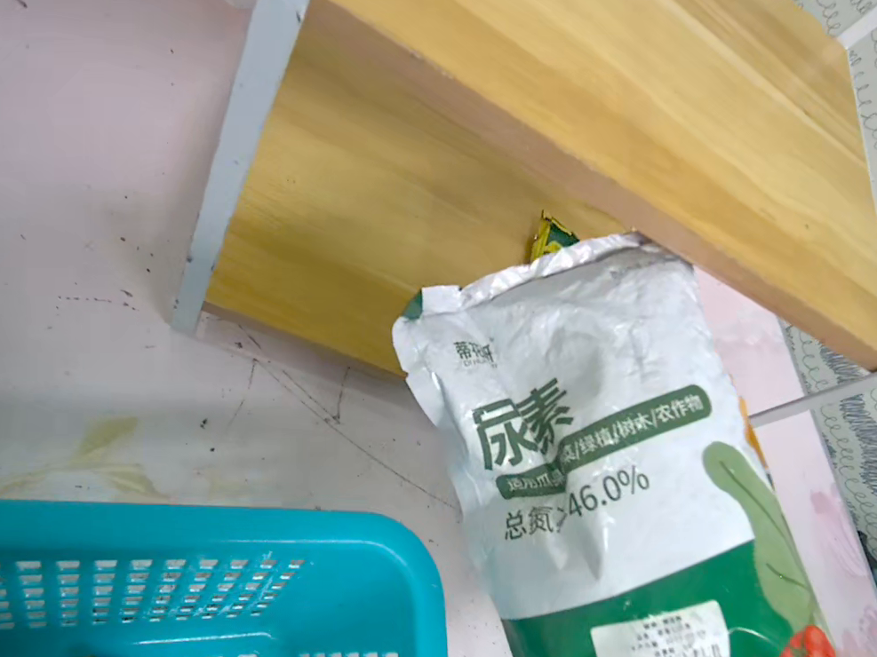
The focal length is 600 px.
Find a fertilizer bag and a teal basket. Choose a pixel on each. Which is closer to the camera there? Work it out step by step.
Fertilizer bag: at (606, 488), depth ~ 18.2 cm
Teal basket: at (367, 545), depth ~ 22.9 cm
Comparison: 18.2 < 22.9
Answer: fertilizer bag
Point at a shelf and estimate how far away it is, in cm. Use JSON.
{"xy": [552, 81], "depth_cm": 19.4}
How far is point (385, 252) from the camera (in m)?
0.357
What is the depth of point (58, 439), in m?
0.277
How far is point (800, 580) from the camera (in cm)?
18.6
